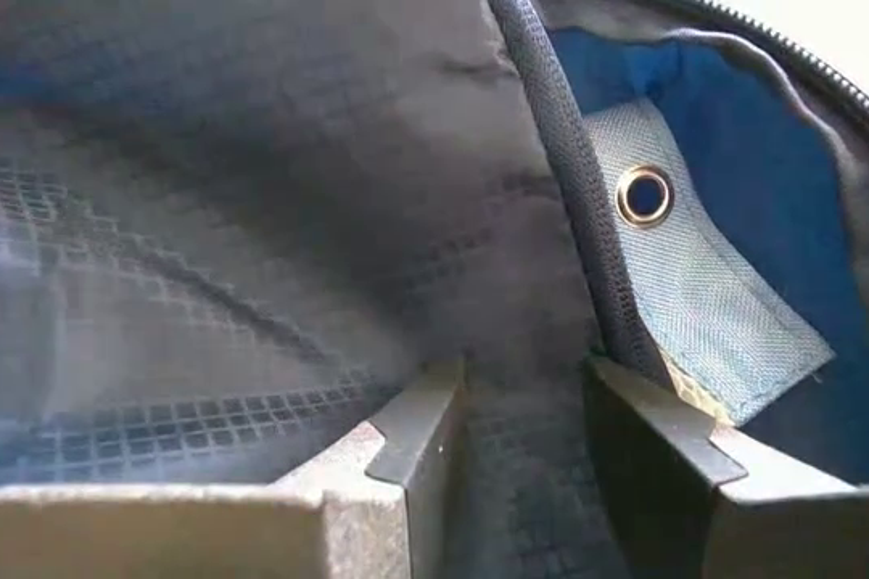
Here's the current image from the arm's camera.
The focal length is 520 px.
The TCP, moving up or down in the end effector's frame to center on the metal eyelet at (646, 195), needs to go 3.2 centimeters up.
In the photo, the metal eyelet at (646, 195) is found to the right of the gripper.
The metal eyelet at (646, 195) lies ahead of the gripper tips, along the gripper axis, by 3.5 centimeters.
